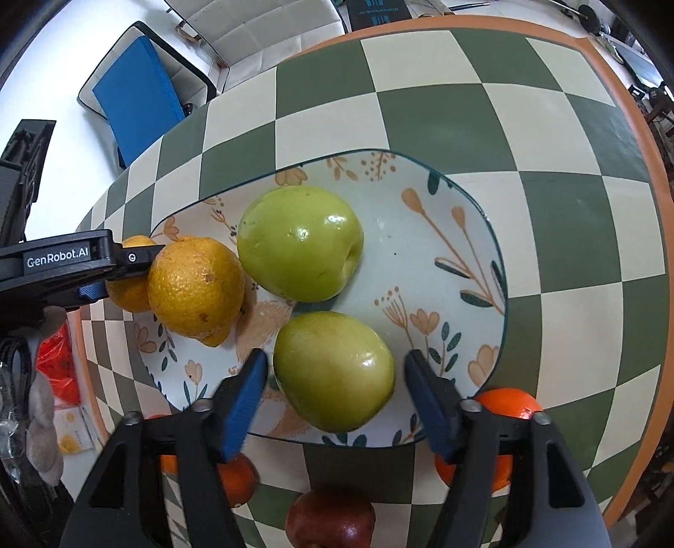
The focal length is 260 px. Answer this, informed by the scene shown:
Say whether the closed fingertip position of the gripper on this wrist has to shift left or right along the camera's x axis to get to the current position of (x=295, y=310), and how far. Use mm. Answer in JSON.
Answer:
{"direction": "left", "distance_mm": 24}

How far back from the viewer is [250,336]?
16.4 cm

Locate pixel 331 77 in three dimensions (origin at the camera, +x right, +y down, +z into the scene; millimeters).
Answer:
(-2, -162, 154)

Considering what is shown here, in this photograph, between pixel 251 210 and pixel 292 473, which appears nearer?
pixel 251 210

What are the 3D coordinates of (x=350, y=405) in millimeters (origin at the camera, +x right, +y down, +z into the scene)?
(6, 44, 89)

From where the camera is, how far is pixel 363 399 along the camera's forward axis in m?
0.089

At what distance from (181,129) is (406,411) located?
323 millimetres

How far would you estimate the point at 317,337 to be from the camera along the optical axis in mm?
96

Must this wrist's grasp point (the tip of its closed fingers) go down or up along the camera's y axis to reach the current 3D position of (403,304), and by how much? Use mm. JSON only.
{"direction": "up", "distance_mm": 27}

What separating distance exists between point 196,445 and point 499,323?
0.405 feet

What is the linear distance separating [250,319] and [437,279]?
11.7cm

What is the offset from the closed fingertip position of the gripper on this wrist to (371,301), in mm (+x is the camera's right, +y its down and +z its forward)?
(19, -28, 10)

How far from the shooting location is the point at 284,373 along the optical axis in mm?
101

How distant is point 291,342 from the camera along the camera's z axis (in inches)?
3.95

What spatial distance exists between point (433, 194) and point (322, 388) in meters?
0.100

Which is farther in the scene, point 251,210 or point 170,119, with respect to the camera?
point 170,119

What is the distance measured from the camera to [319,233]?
101 mm

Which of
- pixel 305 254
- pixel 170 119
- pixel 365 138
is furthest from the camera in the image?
pixel 170 119

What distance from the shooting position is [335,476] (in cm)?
15.4

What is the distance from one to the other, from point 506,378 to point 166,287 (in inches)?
7.68

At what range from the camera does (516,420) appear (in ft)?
0.206

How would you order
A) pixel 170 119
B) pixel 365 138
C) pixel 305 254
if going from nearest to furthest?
pixel 305 254
pixel 365 138
pixel 170 119

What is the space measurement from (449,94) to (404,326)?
0.516 feet

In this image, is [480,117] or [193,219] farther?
[193,219]

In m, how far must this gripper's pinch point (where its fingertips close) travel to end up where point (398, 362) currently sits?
0.034

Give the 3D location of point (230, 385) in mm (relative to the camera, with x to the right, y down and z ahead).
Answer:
(-38, 36, 84)

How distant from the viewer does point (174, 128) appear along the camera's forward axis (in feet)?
0.696
